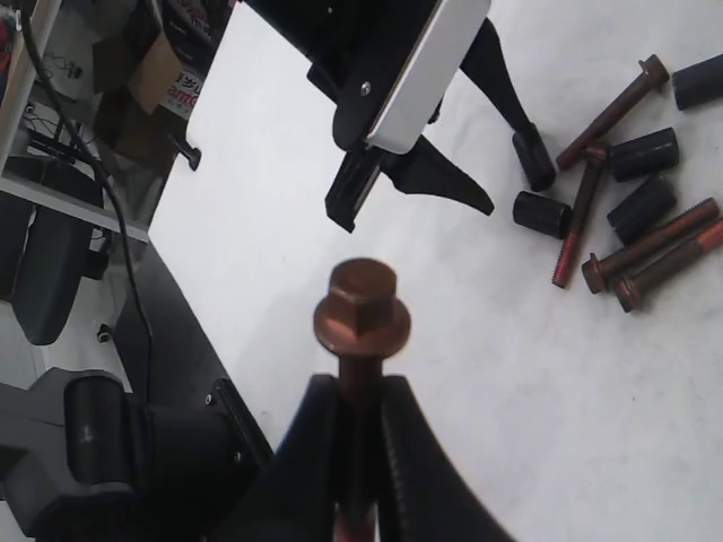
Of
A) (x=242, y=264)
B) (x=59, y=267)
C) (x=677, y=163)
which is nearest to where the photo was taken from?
(x=677, y=163)

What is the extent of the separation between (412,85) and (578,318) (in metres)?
0.18

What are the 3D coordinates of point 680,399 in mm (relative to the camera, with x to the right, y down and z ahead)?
(153, 75, 276)

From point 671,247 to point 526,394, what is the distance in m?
0.11

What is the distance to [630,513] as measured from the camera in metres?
0.28

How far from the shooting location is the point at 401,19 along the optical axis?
21.3 cm

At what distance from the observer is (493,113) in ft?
1.30

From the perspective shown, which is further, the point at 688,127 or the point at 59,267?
the point at 59,267

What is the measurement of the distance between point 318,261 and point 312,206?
0.06 meters

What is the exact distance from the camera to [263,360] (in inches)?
19.33

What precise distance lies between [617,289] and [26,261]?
204.1cm

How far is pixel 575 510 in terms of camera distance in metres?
0.30

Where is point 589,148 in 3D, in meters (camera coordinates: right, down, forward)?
(0.131, -0.059, 0.334)

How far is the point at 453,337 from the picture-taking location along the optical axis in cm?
36.8

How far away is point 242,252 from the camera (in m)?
0.55

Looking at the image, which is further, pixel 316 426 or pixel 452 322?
pixel 452 322

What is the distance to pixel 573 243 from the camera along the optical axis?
1.068ft

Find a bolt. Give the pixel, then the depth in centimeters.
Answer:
(362, 311), 10.1 centimeters
